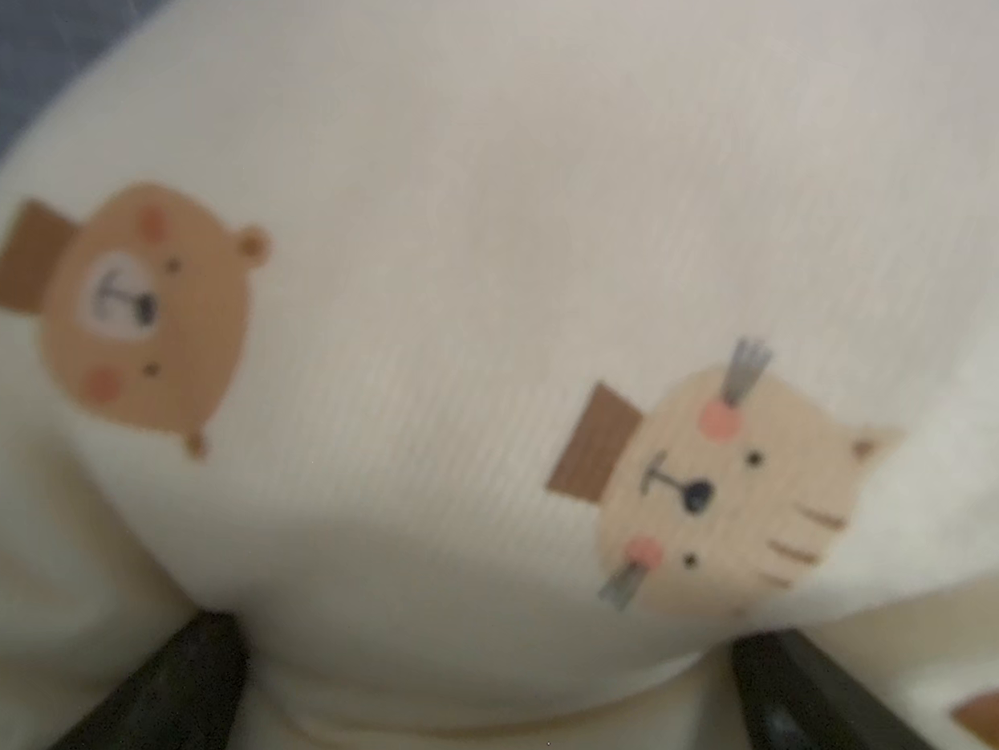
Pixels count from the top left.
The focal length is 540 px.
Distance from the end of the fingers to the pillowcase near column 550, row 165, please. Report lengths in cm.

7.4 centimeters

